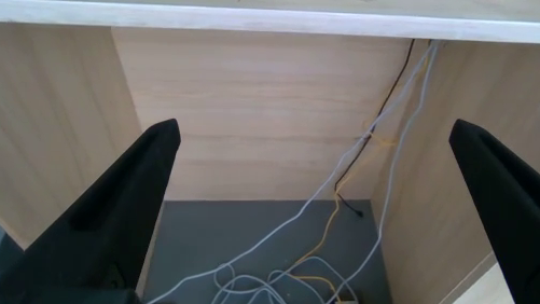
The front-to-back separation from the spot at pixel (x=201, y=68) back to the spot at pixel (x=272, y=134) is 0.165 meters.
The camera is separated from the spot at pixel (x=390, y=168) by 1.085 meters.
Measured from the camera, the farther of the spot at pixel (x=236, y=149) and the spot at pixel (x=224, y=49) is the spot at pixel (x=236, y=149).
